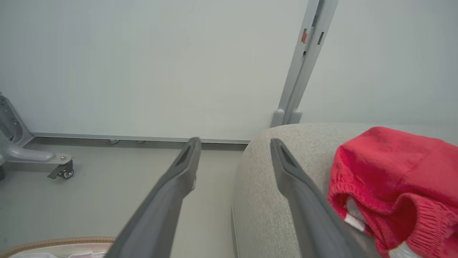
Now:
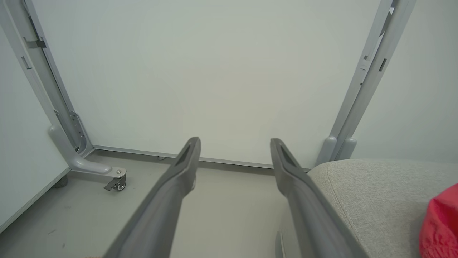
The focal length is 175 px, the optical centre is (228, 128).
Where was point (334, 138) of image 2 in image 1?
[282, 110]
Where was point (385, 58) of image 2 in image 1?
[322, 32]
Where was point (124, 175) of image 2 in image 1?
[70, 161]
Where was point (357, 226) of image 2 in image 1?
hidden
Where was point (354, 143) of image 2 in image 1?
[300, 114]
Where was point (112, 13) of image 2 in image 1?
out of view
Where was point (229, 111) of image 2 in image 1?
[180, 87]
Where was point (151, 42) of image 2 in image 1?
[83, 10]
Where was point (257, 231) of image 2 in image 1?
[213, 201]
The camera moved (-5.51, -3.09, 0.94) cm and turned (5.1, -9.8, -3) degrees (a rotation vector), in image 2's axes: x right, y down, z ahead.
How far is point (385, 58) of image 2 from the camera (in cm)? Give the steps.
Same point in image 1: (322, 32)
Lens distortion: too large to triangulate
Depth by eye ≈ 46.0 cm
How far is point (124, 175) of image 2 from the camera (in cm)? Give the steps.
Same point in image 1: (70, 161)
Lens distortion: too large to triangulate
Depth by eye ≈ 63.4 cm
